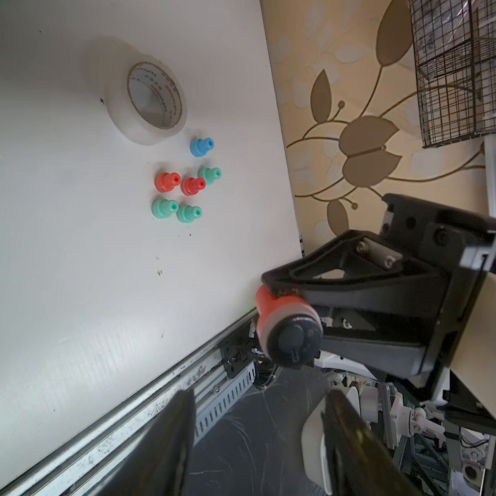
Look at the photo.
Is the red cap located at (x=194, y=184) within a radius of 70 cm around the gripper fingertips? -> Yes
